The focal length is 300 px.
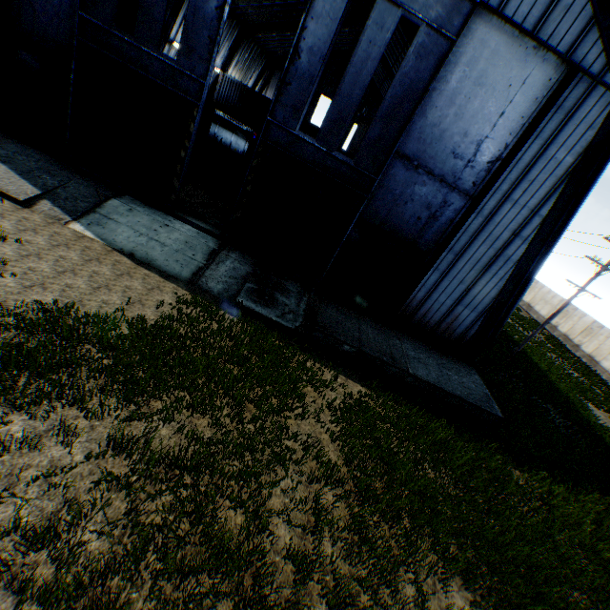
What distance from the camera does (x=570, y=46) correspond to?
935cm

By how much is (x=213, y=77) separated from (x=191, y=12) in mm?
30501

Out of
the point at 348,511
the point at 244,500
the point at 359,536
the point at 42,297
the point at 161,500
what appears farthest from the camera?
the point at 42,297

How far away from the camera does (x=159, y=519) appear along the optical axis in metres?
5.05

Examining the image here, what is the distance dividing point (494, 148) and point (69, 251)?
14.5 m

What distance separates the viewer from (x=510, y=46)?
9492mm

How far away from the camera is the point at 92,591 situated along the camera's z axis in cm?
411

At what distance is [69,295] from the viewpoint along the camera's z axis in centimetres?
793

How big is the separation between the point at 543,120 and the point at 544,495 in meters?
12.6

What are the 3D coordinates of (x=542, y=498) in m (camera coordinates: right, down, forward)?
(7.08, 5.77, 9.08)

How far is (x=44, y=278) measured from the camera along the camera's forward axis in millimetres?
8016

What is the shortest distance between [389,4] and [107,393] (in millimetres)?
12949

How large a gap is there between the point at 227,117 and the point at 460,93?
75.6ft

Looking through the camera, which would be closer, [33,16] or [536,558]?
[536,558]

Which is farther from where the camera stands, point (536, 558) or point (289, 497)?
point (536, 558)

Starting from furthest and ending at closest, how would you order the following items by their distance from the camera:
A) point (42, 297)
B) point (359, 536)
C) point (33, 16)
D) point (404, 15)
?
point (33, 16)
point (404, 15)
point (42, 297)
point (359, 536)

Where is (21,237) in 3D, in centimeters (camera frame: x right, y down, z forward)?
(-791, -187, 851)

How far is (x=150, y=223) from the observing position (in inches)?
464

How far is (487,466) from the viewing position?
950 centimetres

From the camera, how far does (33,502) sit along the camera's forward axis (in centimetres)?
454

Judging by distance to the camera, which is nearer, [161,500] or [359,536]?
[161,500]

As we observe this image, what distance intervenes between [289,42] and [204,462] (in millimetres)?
48287

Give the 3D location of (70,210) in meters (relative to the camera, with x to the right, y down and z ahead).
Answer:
(-8.25, -3.33, 10.71)
